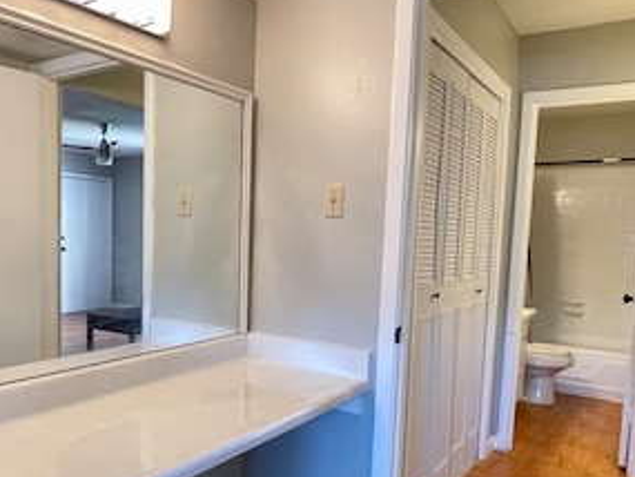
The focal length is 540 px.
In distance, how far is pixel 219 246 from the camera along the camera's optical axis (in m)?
2.03

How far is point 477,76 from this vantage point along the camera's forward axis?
2620 mm

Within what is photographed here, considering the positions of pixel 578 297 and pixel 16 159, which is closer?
pixel 16 159

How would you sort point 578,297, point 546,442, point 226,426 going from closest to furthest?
point 226,426
point 546,442
point 578,297

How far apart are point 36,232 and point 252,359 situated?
0.94 m

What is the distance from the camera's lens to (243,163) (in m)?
2.06

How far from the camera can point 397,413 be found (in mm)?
1876

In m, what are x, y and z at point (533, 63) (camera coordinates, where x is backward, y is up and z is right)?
(-3.22, 0.93, 1.13)

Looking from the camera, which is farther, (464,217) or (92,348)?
(464,217)

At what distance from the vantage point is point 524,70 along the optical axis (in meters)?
3.25

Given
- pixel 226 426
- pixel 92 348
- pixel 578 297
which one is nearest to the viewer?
pixel 226 426

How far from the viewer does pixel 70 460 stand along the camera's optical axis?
3.52 ft

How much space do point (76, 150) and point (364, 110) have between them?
938 mm

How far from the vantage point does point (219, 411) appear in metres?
1.47

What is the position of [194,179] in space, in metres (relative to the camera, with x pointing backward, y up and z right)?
(-1.95, 0.21, -0.47)

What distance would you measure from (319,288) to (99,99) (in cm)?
97

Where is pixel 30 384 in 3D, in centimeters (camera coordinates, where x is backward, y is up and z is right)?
(-133, -39, -77)

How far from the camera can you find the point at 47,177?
1.45 metres

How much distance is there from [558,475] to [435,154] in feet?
6.19

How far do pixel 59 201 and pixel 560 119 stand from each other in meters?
4.35

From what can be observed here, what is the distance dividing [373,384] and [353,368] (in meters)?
0.08

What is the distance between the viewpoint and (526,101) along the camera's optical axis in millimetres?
3236

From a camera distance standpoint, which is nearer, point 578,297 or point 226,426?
point 226,426
